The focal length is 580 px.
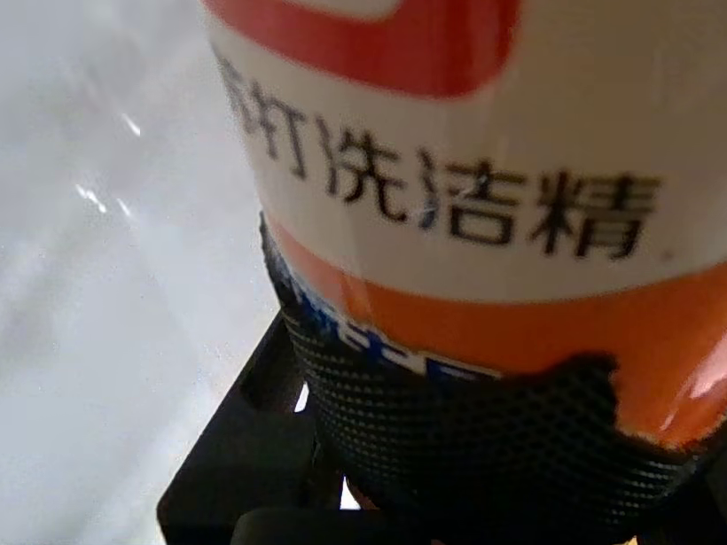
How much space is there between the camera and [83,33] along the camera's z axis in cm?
36.9

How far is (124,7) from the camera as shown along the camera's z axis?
374mm

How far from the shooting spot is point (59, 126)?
0.382 m

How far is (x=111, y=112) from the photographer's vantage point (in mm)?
398

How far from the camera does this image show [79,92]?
384 millimetres

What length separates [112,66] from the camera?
1.276 feet

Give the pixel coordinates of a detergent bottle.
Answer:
[530,120]

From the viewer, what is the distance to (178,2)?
0.381 metres

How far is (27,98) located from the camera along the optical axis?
36.9 centimetres
